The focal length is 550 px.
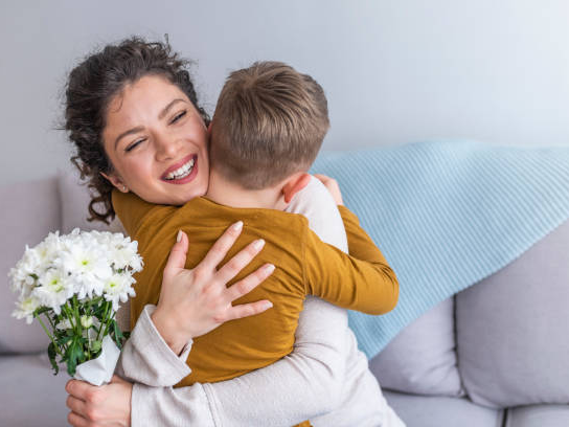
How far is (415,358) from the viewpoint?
152 centimetres

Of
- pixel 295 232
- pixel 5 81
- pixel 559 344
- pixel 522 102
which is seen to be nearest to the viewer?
pixel 295 232

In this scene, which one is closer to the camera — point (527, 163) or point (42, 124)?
point (527, 163)

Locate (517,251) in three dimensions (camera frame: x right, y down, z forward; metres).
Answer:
(0.59, 0.10, 1.41)

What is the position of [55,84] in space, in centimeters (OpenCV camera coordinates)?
(-96, -54, 230)

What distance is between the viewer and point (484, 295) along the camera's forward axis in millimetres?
1455

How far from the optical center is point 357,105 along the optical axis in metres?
1.89

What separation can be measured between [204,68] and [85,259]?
1.32 metres

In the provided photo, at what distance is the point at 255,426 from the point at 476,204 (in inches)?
32.8

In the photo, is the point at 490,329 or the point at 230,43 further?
the point at 230,43

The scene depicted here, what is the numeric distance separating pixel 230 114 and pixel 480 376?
3.23 feet

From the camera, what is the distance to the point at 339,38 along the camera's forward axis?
1.85m

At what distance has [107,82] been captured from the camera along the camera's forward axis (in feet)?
3.75

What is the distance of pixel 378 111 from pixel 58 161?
55.4 inches

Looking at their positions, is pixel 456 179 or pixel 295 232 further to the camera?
pixel 456 179

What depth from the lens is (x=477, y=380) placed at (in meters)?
1.48

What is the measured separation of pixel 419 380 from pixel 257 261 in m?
0.77

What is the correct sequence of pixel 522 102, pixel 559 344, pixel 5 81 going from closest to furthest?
pixel 559 344
pixel 522 102
pixel 5 81

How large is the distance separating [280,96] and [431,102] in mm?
966

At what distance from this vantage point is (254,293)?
100 centimetres

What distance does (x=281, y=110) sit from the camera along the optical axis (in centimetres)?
97

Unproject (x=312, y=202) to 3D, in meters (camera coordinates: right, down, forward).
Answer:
(0.06, -0.02, 1.13)

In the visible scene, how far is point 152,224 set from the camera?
112 cm
